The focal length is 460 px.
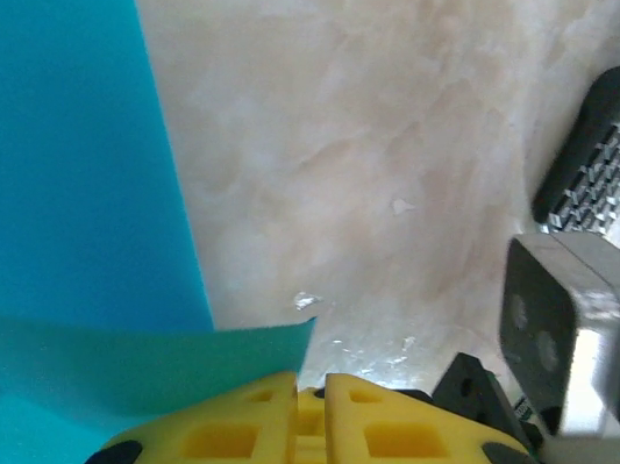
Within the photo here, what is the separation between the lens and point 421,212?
0.183 meters

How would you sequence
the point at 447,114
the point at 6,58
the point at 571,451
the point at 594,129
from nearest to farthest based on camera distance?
the point at 6,58, the point at 571,451, the point at 447,114, the point at 594,129

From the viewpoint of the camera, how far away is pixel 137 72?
90 mm

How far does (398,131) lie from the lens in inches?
6.16

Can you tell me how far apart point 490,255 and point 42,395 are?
0.713ft

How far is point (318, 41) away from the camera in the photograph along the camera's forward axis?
0.393 feet

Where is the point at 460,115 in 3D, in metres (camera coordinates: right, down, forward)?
(0.060, -0.046, 0.182)

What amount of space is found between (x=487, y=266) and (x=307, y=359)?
0.135 metres

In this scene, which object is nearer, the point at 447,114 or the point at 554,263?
the point at 554,263

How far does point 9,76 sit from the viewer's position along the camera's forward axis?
75 millimetres

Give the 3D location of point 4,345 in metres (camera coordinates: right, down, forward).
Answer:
(-0.057, 0.021, 0.084)

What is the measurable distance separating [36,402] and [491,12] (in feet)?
0.633

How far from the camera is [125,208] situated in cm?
9.5

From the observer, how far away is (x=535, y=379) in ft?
0.402

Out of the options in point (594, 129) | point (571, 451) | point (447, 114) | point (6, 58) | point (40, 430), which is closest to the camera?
point (6, 58)

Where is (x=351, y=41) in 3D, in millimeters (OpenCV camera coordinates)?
(12, -54, 128)

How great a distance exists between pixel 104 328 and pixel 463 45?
0.153 m

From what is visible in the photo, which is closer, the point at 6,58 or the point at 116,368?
the point at 6,58

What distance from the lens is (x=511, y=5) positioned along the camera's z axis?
185 mm

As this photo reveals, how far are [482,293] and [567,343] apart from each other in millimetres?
156

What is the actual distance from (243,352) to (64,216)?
0.067 m

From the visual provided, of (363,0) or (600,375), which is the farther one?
(363,0)

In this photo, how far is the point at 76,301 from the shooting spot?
0.302ft
